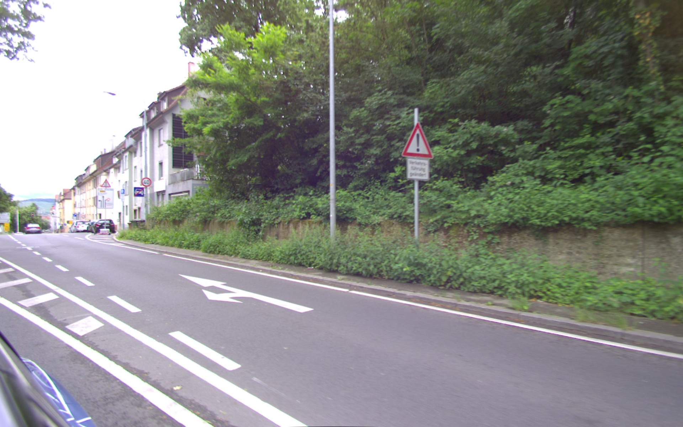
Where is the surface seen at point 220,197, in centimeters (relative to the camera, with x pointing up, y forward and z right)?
(72, 1776, -578)

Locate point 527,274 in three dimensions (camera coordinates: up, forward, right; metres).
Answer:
(-1.00, 5.86, 3.15)

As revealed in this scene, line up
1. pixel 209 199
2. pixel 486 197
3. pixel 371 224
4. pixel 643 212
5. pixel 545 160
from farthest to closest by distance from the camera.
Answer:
pixel 209 199, pixel 371 224, pixel 486 197, pixel 545 160, pixel 643 212

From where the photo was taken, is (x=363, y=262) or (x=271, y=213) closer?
(x=363, y=262)

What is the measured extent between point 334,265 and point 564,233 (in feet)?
15.5

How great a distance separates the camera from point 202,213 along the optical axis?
16.3 meters

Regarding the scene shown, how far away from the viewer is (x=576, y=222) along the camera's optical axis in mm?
6189

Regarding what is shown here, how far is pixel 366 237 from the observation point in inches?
367

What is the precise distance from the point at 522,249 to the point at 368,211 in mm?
3924

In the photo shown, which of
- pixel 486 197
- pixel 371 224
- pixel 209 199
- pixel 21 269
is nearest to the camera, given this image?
pixel 486 197

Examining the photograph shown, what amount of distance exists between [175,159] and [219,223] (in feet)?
60.0

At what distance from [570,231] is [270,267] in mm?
7084

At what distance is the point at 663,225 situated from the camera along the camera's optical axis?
541 centimetres

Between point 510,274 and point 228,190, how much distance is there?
14965 millimetres

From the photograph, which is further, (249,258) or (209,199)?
(209,199)

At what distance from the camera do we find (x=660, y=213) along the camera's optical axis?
5169 millimetres

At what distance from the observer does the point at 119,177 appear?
158 ft

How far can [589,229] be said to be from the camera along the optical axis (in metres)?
6.04

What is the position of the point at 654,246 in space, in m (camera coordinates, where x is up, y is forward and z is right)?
(-0.52, 5.47, 4.90)

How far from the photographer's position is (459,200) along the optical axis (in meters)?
8.51

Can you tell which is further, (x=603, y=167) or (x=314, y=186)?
(x=314, y=186)

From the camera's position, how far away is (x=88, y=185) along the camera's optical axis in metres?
69.1

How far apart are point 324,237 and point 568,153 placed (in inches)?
226
